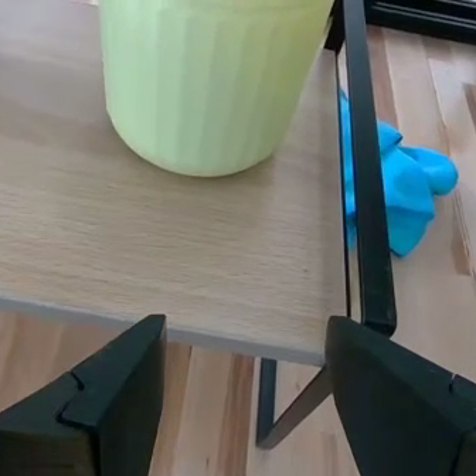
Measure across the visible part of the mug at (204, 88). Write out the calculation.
Actual span ≈ 7.8 cm
Opposite edges: (105, 88), (302, 88)
Span in pixels = 302 - 105 = 197 px
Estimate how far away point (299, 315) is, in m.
0.17
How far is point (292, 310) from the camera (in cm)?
17.4
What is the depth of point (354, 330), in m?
0.10
